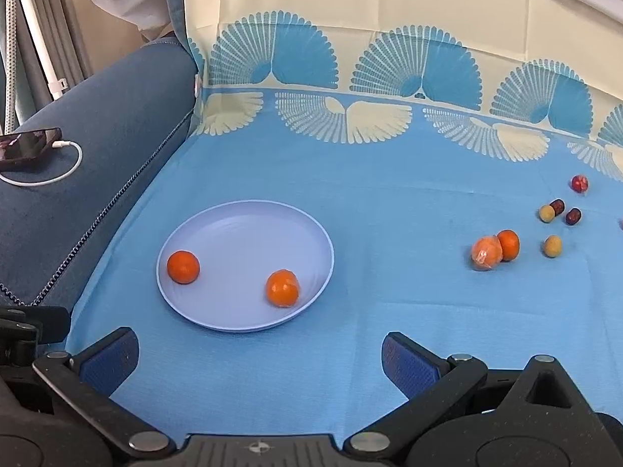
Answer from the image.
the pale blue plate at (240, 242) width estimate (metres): 0.20
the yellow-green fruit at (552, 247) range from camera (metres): 0.39
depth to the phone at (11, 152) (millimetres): 379
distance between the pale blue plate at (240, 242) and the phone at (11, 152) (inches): 12
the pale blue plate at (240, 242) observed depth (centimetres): 47
